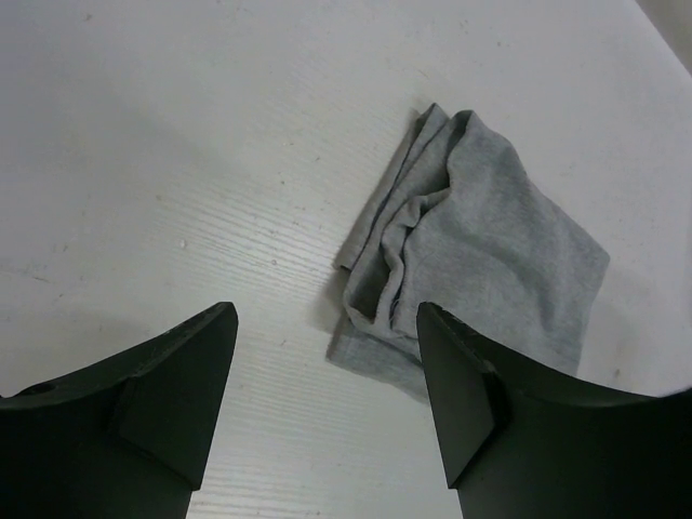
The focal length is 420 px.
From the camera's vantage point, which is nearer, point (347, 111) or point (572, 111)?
point (347, 111)

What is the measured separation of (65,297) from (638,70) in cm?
60.5

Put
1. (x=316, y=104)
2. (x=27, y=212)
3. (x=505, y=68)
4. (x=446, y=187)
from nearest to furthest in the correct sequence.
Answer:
(x=27, y=212)
(x=316, y=104)
(x=446, y=187)
(x=505, y=68)

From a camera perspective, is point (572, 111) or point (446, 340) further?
point (572, 111)

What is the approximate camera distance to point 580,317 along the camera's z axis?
0.342 metres

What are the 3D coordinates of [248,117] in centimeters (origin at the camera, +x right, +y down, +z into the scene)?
(-5.0, -8.2, 23.3)

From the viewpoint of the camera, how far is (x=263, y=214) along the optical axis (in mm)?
235

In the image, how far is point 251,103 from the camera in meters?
0.234

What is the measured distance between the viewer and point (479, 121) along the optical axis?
28.2 cm

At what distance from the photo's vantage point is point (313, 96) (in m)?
0.255

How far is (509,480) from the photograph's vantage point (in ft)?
0.234

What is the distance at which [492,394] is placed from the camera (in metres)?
0.077

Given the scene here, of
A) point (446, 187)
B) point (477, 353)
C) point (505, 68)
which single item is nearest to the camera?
point (477, 353)

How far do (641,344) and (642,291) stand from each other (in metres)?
0.058

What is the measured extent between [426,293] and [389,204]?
6.2 cm

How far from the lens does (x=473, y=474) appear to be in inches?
3.52

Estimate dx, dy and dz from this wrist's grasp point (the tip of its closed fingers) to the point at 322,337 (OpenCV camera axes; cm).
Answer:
(-0.4, 2.6, 10.2)

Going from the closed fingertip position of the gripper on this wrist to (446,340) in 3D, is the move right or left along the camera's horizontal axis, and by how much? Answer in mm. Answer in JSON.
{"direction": "right", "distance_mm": 33}

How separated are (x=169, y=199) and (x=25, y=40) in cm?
8.8

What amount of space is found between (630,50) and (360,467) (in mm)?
532

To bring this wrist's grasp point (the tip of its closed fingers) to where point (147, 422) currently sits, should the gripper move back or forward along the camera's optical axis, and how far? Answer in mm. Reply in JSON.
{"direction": "back", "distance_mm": 66}

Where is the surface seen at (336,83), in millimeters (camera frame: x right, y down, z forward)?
(-1, -114, 264)

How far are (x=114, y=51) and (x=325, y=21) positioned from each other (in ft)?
0.421

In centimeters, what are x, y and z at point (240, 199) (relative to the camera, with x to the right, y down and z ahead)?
(-5.3, -3.6, 22.9)

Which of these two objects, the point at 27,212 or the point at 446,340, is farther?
the point at 27,212

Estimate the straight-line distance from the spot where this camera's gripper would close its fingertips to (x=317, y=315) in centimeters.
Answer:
10.1

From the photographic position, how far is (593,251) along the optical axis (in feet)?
1.120
